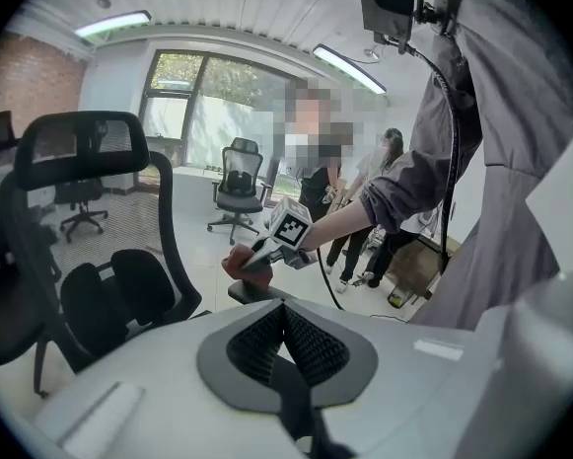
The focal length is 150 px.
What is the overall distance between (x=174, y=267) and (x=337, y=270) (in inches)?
65.47

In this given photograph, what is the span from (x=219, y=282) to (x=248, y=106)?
9.436 feet

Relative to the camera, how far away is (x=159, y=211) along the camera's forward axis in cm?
36.4

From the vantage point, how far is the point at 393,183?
27.7 cm

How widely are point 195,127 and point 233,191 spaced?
162.0 centimetres

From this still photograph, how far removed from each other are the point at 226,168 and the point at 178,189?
0.769 meters

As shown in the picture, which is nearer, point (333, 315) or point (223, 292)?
point (333, 315)

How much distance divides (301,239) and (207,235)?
5.364 ft

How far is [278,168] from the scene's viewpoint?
2851mm

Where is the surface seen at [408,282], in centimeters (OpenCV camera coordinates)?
(148.7, 65.3, 146.7)

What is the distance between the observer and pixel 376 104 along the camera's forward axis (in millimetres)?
2240

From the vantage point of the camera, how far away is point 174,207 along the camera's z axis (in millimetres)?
1810

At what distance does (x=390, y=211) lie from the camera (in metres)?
0.288

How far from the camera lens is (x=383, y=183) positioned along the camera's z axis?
11.52 inches

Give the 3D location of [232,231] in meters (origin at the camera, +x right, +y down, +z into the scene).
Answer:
(-0.634, 0.024, 1.672)

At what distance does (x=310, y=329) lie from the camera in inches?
3.02

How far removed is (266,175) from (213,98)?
69.81 inches

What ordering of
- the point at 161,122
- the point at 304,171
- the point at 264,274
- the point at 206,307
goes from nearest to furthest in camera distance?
the point at 264,274
the point at 206,307
the point at 304,171
the point at 161,122

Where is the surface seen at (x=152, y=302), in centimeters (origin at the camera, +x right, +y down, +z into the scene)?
(-38.7, 21.5, 31.5)

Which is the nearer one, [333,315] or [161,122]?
[333,315]

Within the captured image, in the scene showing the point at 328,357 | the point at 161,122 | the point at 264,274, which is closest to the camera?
the point at 328,357

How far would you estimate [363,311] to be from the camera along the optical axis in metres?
1.206
